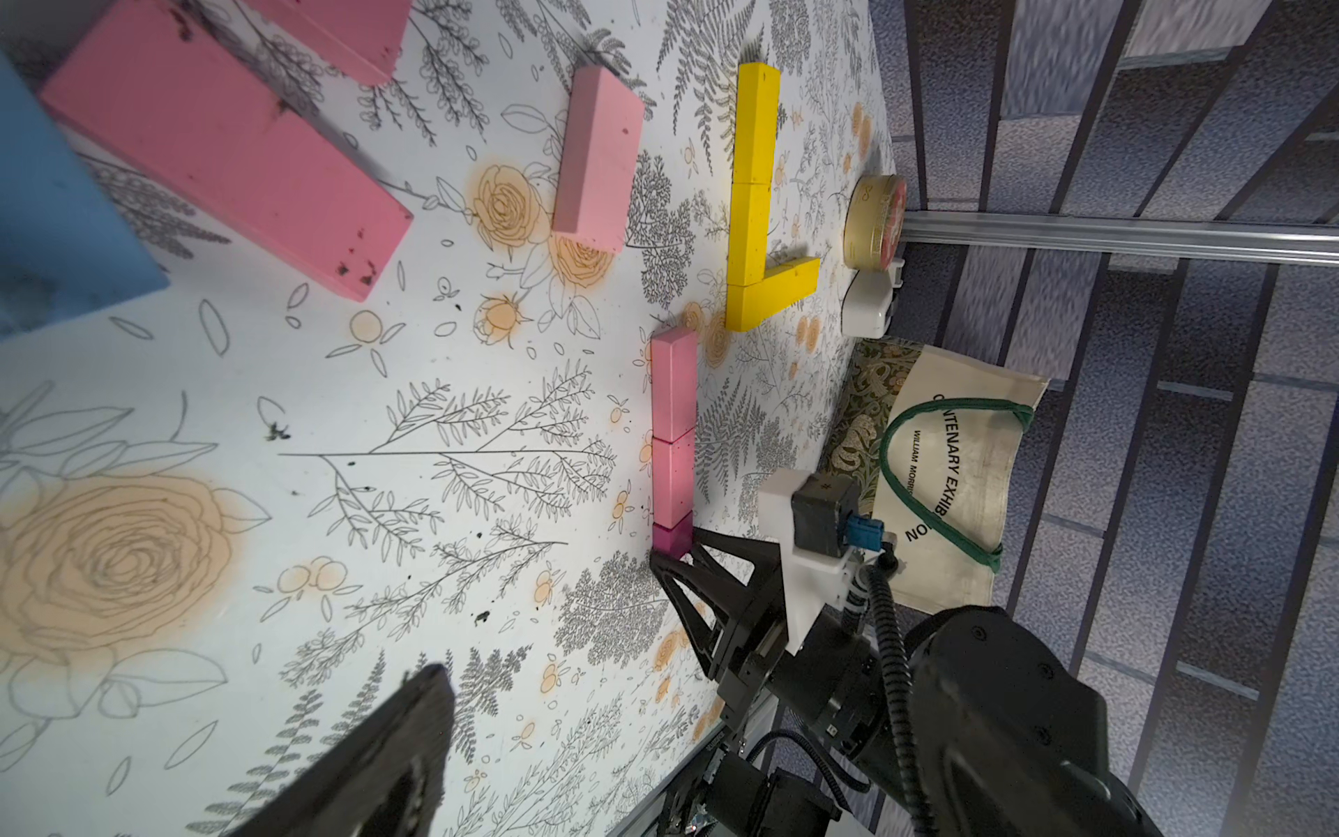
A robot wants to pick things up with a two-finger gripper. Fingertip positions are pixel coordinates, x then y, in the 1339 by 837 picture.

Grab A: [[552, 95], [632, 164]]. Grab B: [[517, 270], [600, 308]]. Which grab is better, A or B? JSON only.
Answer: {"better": "A", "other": "misses"}

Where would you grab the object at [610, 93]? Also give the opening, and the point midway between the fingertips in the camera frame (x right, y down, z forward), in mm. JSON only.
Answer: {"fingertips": [[517, 196], [646, 152]], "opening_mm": 80, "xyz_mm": [-36, -97, 200]}

